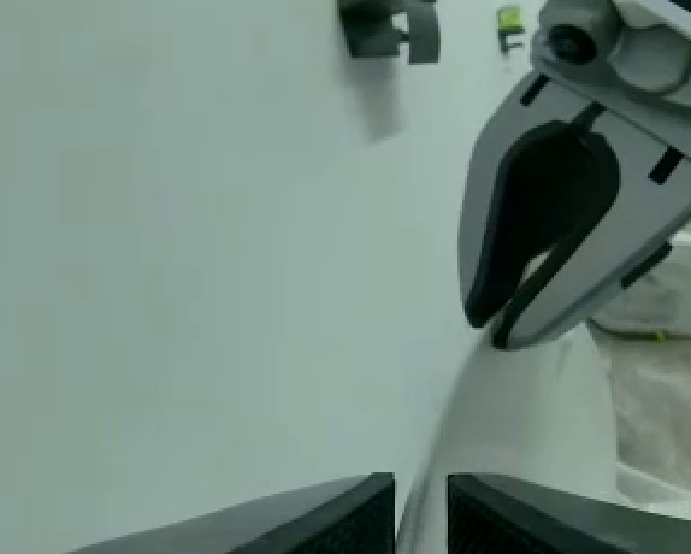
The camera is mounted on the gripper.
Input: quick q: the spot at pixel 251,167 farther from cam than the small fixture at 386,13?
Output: No
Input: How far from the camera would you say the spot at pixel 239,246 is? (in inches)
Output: 16.1 inches
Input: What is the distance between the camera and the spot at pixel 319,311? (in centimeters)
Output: 51.1 centimeters
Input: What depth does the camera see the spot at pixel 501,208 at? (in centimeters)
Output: 14.4 centimeters
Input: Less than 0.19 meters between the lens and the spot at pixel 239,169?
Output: No
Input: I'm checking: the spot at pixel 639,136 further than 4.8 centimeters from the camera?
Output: Yes
